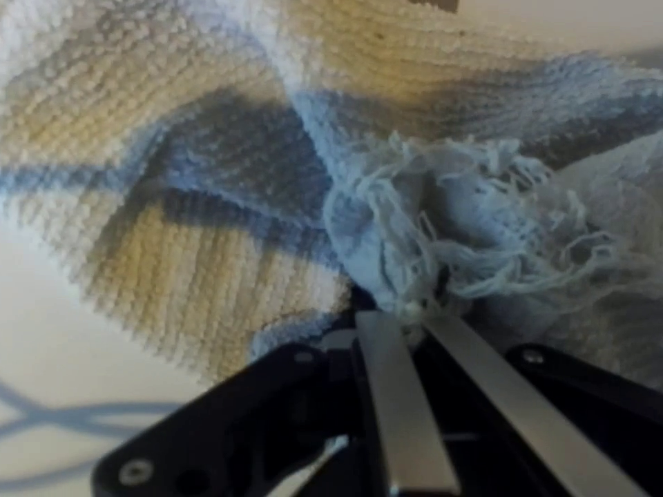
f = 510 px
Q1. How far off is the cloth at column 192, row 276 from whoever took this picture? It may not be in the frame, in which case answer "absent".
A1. I'd estimate 15.2 cm.

